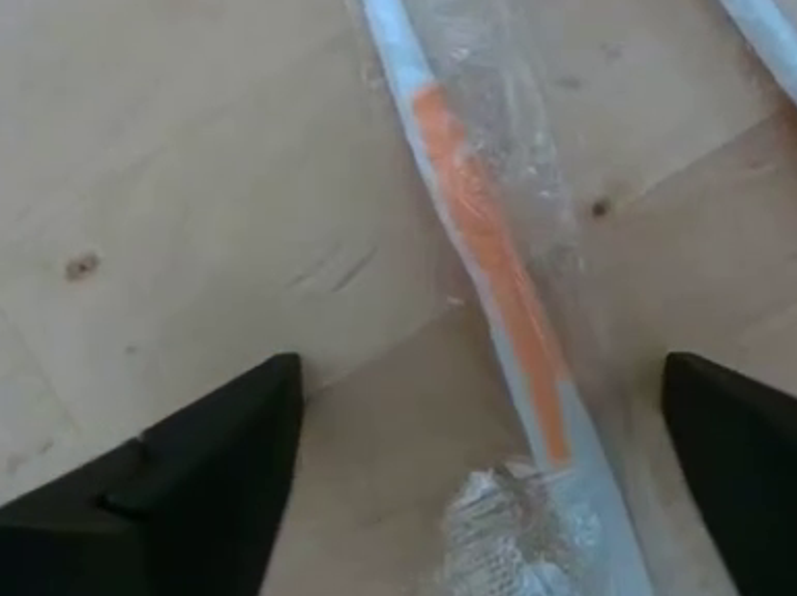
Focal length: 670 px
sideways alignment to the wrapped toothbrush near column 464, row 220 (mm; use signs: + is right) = -3
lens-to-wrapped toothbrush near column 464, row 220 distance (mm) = 100
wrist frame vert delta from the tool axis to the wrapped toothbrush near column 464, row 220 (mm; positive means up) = 27
